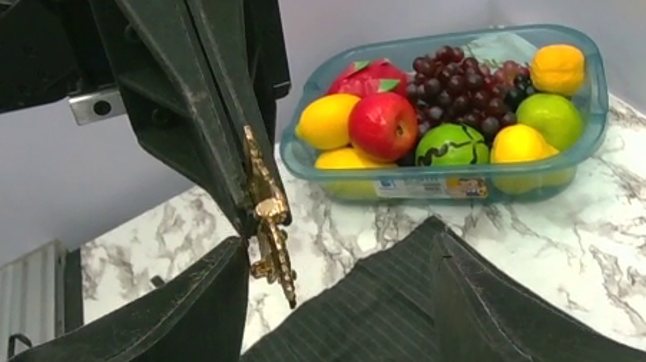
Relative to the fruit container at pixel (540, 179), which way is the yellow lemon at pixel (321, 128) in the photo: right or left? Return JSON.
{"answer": "left"}
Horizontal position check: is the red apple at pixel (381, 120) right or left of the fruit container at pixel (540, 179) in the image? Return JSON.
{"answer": "left"}
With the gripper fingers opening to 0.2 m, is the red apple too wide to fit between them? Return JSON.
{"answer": false}
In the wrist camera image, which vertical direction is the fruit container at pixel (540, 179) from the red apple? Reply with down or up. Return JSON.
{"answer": "down"}
